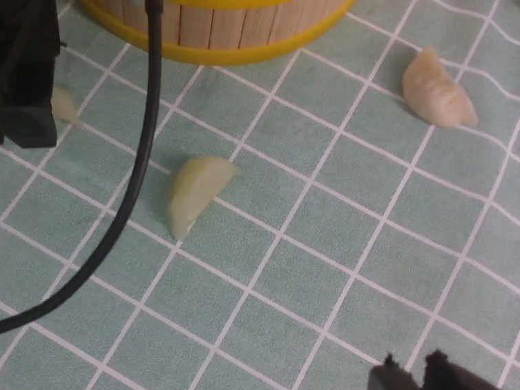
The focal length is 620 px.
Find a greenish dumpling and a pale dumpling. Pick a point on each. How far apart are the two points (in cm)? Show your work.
Greenish dumpling: pixel (195, 194), depth ≈ 35.7 cm
Pale dumpling: pixel (436, 96), depth ≈ 37.9 cm
Difference in the image plane ≈ 15.8 cm
Depth difference = 37.9 − 35.7 = 2.2 cm
Distance = √(difference in the image plane² + depth difference²) = √(15.8² + 2.2²) = 16.0 cm
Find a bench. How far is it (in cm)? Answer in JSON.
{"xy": [305, 276], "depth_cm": 36.2}
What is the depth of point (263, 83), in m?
0.40
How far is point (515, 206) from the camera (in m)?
0.38
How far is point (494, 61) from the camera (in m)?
0.41
